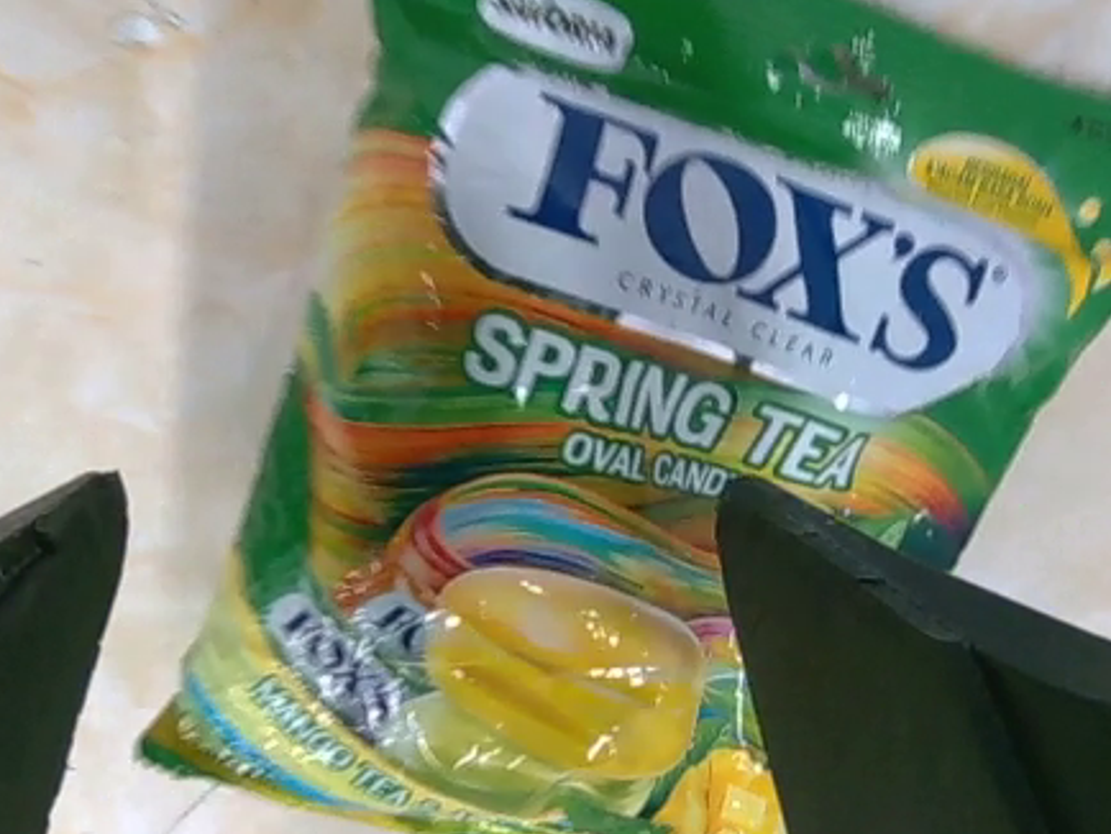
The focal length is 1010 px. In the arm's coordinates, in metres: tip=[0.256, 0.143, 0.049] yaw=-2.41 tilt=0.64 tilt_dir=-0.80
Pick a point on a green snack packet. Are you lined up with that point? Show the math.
Green snack packet: at (679, 392)
Going straight down, the gripper lands at: (421, 472)
Error right in the picture ~ 0.040 m
Error up in the picture ~ 0.012 m
Picture right, in the arm's axes = (cos(yaw), sin(yaw)) = (cos(-2.41), sin(-2.41)) = (-0.744, -0.668)
Picture up, in the arm's axes = (-sin(yaw), cos(yaw)) = (0.668, -0.744)
Move = error right * picture right + error up * picture up = 0.040 * (-0.744, -0.668) + 0.012 * (0.668, -0.744) = (-0.022, -0.036) m
Target = tip + move = (0.256, 0.143) + (-0.022, -0.036) = (0.234, 0.107) m
Distance to move = sqrt((-0.022)**2 + (-0.036)**2) = 0.042 m
Lined up (within 0.02 m)? 0.042 >= 0.02, so no
